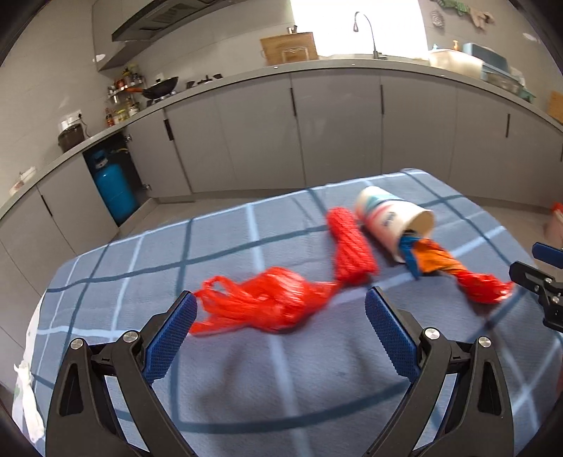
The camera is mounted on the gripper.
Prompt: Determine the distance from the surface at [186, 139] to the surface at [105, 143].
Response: roughly 30.5 in

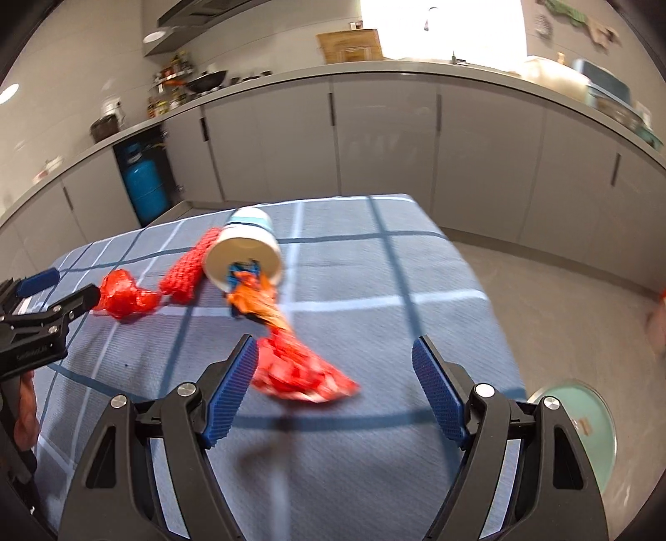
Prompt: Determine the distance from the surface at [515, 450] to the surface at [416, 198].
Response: roughly 41.2 in

